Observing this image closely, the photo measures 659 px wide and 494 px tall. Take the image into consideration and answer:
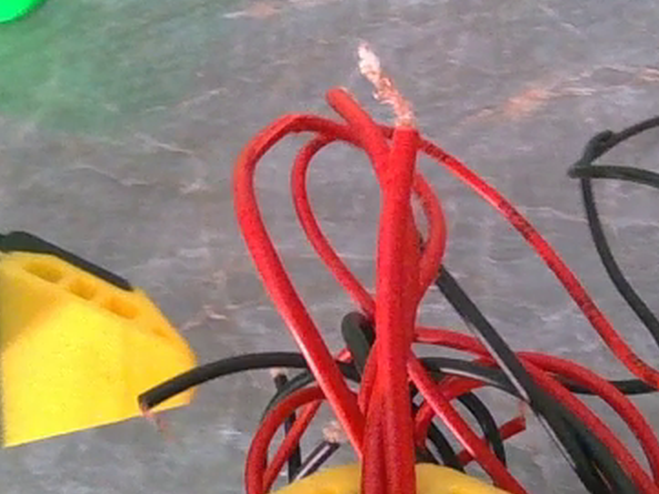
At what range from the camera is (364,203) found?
0.914 feet

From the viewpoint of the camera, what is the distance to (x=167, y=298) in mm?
315

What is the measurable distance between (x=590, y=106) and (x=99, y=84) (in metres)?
0.282

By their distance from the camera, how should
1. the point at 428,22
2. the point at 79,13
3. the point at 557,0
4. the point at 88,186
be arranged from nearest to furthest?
1. the point at 557,0
2. the point at 428,22
3. the point at 88,186
4. the point at 79,13

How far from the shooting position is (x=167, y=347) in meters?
0.205

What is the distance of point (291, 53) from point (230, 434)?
0.176m

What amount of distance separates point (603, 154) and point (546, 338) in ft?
0.218

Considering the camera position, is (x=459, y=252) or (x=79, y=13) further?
(x=79, y=13)

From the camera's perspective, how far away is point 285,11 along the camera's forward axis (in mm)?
354

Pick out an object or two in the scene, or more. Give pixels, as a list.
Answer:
- cables (395, 279)

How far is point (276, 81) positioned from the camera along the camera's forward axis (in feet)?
1.102

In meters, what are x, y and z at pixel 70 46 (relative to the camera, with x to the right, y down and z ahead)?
(-0.157, -0.123, 0.449)

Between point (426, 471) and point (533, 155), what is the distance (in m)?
0.181

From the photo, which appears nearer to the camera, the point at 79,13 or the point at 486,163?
the point at 486,163

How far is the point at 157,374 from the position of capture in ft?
0.678

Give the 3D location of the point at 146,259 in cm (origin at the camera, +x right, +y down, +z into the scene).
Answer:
(-8.2, 0.6, 33.2)

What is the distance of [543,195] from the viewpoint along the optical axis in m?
0.239

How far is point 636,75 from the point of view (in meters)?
0.238
